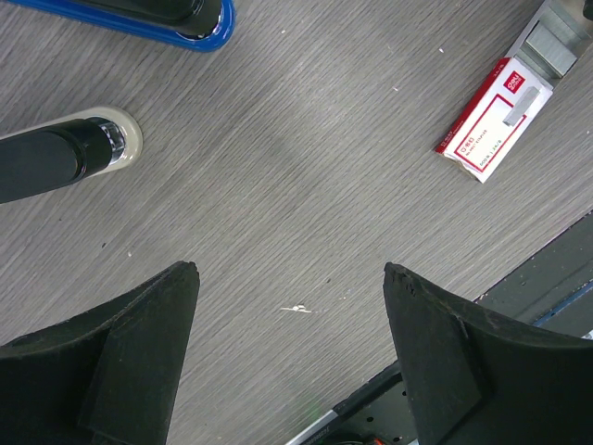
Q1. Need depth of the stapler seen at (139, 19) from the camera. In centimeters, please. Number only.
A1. 15.1

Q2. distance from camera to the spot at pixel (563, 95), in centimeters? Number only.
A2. 23.7

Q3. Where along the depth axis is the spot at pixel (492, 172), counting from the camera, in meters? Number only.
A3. 0.252

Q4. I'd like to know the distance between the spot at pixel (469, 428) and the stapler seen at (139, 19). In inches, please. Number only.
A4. 7.2

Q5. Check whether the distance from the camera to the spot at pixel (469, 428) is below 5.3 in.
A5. yes

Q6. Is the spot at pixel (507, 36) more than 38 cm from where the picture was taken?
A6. no

